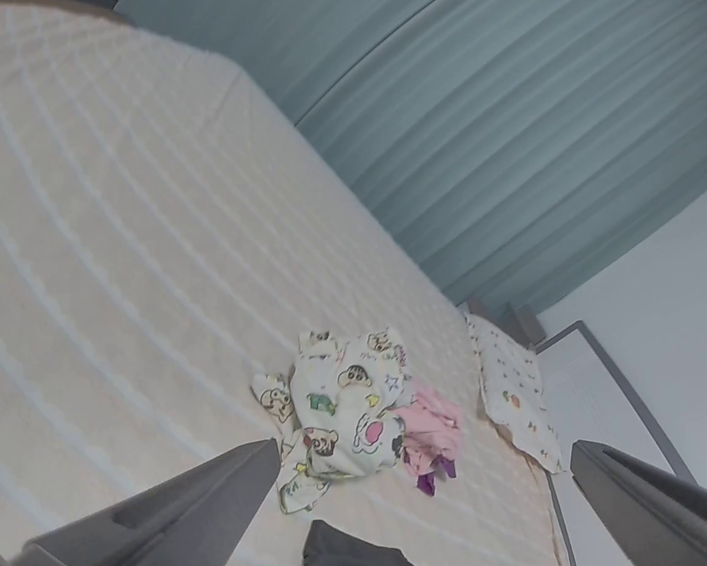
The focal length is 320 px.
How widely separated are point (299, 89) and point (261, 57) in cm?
28.8

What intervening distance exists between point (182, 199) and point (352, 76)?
1.24 metres

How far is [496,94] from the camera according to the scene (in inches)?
50.73

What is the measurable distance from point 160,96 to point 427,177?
120.3cm

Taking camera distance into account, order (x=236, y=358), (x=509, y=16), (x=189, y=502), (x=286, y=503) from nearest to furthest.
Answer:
(x=189, y=502) < (x=286, y=503) < (x=236, y=358) < (x=509, y=16)

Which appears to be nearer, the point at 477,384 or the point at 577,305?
the point at 477,384

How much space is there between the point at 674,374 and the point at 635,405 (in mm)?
196

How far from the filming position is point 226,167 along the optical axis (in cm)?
71.3

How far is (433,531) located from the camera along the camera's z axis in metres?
0.45

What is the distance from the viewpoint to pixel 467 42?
1224 mm

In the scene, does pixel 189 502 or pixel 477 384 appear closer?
pixel 189 502

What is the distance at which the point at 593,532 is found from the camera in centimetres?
61.5

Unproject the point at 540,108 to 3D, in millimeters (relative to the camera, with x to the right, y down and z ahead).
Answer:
(861, -861, 1256)

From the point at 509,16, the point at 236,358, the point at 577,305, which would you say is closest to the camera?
the point at 236,358

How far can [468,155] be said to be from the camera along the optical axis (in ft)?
4.71

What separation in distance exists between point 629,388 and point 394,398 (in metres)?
1.07

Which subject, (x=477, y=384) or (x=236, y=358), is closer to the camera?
(x=236, y=358)

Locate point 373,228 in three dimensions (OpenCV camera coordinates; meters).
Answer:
(0.077, -0.213, 1.256)

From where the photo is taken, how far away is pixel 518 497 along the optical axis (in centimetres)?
70.2

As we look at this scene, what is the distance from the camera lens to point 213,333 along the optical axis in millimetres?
437

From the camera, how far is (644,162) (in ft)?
3.91

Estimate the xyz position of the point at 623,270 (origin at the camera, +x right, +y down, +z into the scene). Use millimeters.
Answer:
(1428, -80, 1331)

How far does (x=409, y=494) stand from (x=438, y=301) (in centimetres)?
89.2
